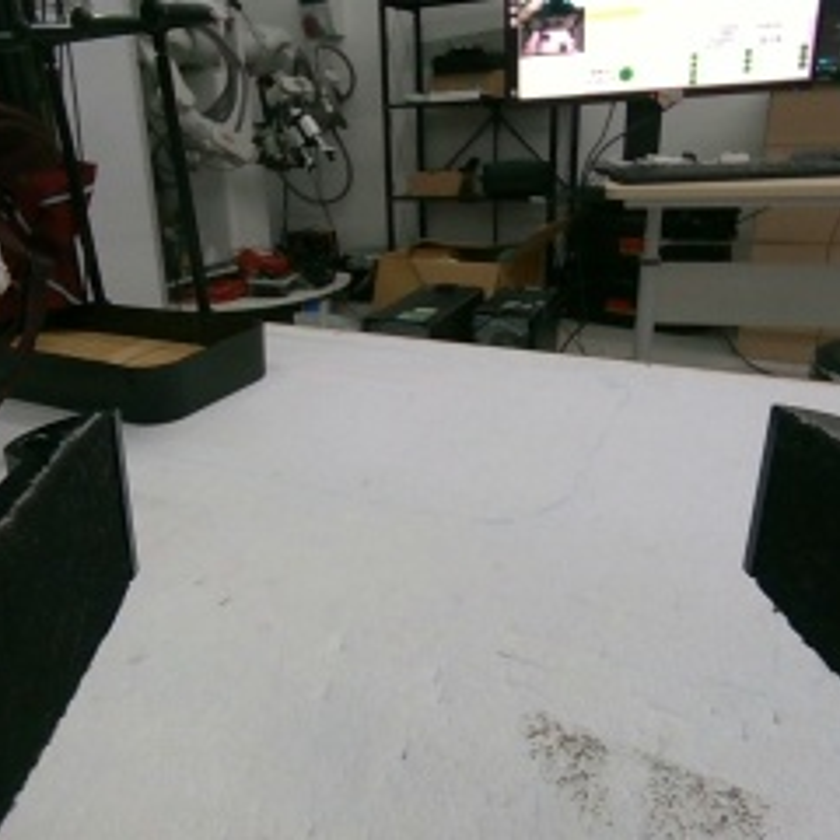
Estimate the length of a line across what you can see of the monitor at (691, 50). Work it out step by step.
True span ≈ 57.2 cm
Opposite edges: (512, 50), (810, 50)
Span in the image = 810 − 512 = 298 px
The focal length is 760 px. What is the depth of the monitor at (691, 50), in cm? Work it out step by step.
Depth = focal length × true span ÷ span in the image = 760 × 57.2 ÷ 298 = 145.9 cm
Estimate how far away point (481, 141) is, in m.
3.19
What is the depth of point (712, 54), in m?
1.51
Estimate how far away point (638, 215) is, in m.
2.65
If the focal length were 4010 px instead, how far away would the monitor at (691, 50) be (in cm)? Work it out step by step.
Depth = focal length × true span ÷ span in the image = 4010 × 57.2 ÷ 298 = 769.7 cm
